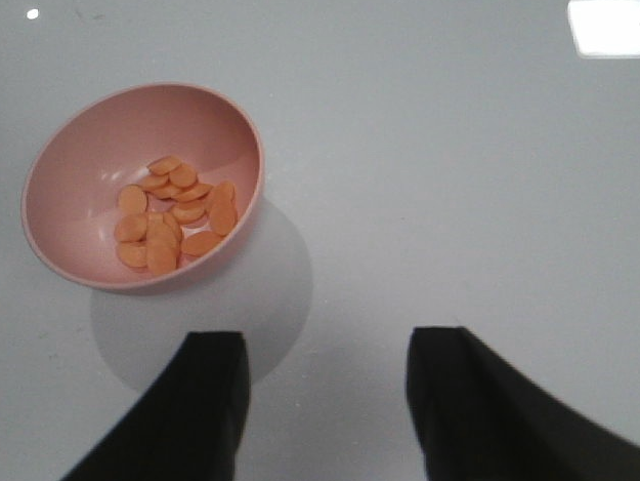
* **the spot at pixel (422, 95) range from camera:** 362 mm
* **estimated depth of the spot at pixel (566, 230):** 304 mm
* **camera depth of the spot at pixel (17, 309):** 317 mm
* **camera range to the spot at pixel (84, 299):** 314 mm
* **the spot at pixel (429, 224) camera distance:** 316 mm
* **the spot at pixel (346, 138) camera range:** 350 mm
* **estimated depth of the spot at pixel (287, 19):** 413 mm
